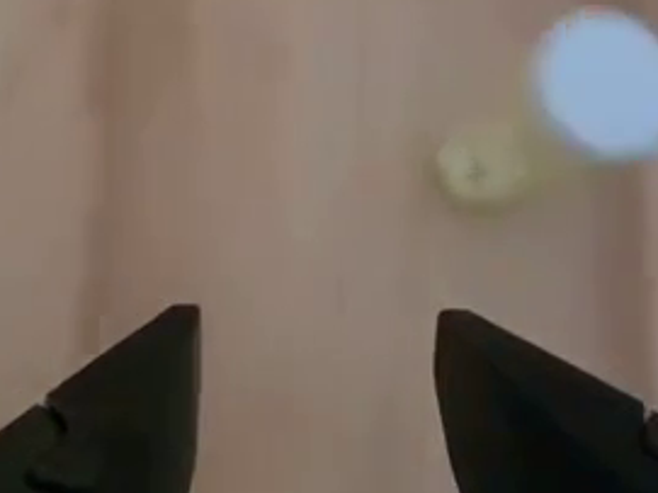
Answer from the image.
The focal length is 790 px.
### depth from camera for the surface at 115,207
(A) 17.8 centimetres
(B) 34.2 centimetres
A

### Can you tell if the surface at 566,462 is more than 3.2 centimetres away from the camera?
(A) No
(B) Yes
B

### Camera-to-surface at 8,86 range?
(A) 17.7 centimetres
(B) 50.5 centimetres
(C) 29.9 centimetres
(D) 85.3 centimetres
A

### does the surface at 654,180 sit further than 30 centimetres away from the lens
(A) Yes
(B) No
B

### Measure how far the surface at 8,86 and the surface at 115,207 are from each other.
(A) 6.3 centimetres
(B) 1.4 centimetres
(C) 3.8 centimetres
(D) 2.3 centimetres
C

